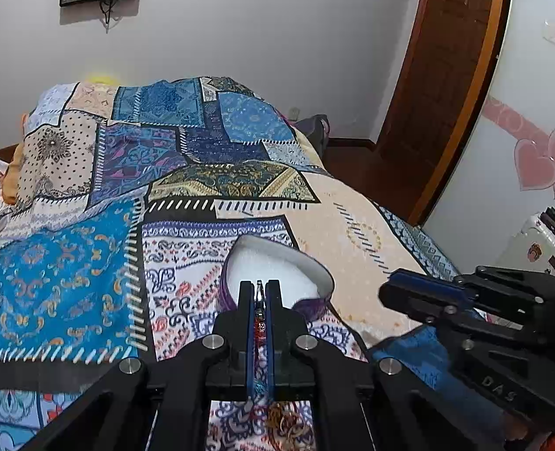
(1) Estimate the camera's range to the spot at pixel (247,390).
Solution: approximately 67 millimetres
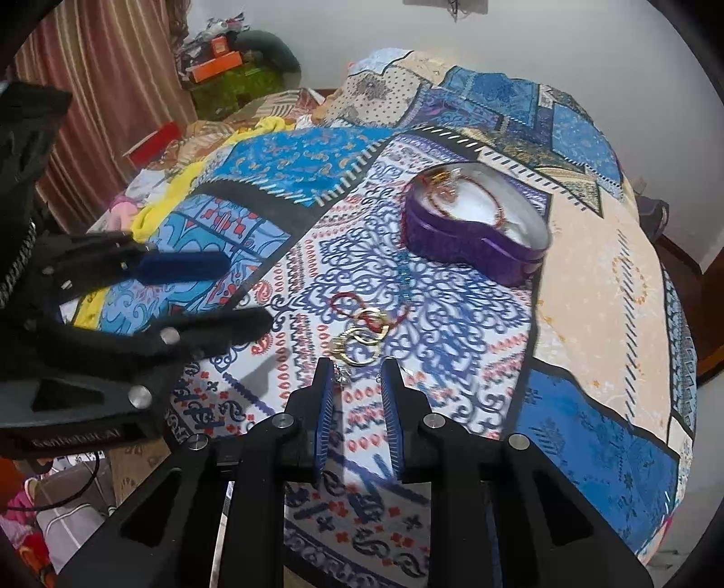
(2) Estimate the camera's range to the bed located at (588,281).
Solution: approximately 163 millimetres
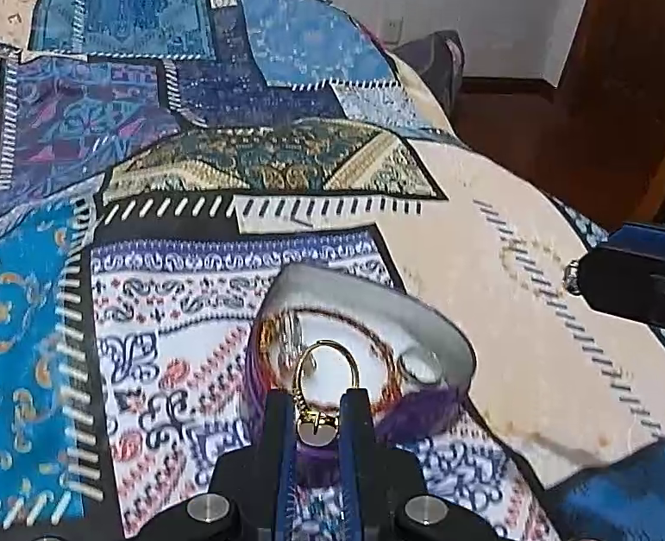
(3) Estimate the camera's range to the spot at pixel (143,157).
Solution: approximately 369 millimetres
